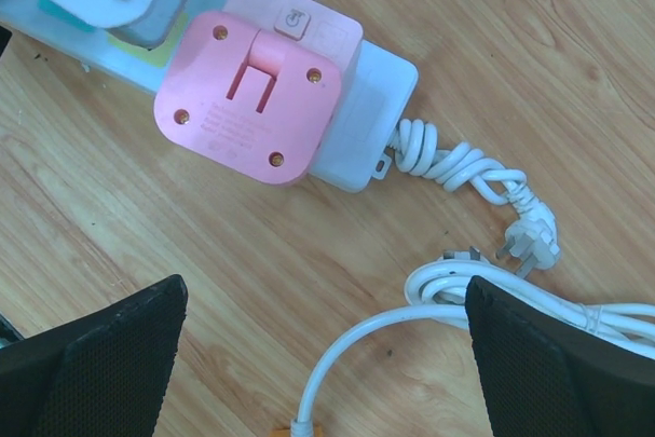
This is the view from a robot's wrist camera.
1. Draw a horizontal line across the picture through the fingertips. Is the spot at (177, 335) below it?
yes
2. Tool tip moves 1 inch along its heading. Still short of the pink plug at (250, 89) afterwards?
yes
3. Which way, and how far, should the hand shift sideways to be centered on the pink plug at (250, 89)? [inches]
1.2 inches to the left
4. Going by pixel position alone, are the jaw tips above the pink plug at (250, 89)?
no
